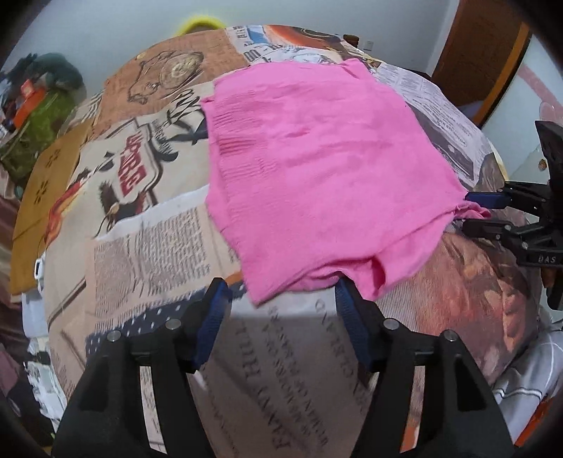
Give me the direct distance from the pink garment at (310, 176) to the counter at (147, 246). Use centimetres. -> About 15.4 cm
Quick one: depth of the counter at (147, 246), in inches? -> About 6.5 in
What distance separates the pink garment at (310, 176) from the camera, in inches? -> About 6.7 in
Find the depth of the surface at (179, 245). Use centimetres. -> About 15.9 cm
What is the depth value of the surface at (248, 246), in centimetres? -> About 14.2 cm
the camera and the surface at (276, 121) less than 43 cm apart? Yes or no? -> Yes
